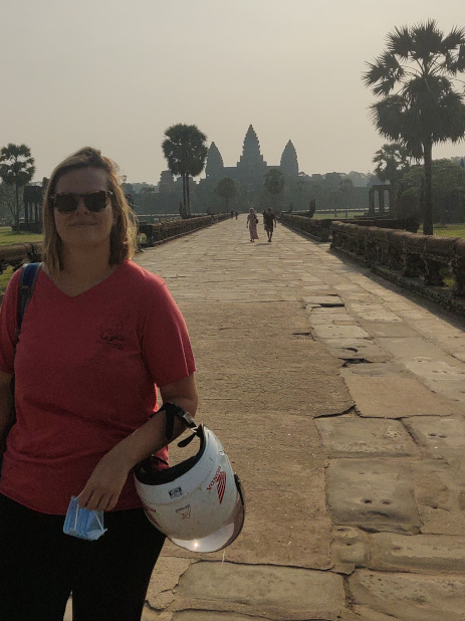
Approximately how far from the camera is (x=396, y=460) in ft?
13.0

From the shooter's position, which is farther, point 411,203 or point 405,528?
point 411,203

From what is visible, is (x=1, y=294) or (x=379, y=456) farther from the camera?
(x=1, y=294)

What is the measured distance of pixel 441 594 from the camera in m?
2.67

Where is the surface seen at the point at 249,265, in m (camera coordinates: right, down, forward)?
(0.40, -1.08, 16.68)

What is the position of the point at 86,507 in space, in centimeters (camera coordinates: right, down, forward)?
(-33, 45, 162)

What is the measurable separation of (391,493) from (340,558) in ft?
2.30

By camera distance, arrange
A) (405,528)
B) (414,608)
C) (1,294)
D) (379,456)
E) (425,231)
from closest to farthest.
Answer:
(414,608) < (405,528) < (379,456) < (1,294) < (425,231)

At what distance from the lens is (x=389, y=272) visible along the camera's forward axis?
13.2 m

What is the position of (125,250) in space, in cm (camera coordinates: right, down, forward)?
(-31, -17, 196)

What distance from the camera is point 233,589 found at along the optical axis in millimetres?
2698

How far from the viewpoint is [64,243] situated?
6.24 ft

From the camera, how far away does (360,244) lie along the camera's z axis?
709 inches

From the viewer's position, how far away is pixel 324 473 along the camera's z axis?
12.5ft

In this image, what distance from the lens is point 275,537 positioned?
311cm

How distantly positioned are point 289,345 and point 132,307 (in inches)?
216

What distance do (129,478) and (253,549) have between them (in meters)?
1.43

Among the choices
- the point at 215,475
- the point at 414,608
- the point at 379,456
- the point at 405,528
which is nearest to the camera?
the point at 215,475

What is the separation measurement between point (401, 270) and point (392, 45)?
1821 centimetres

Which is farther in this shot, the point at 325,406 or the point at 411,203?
the point at 411,203

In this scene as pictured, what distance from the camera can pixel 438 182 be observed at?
50.1 metres

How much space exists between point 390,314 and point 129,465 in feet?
25.8

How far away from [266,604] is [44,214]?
158 centimetres
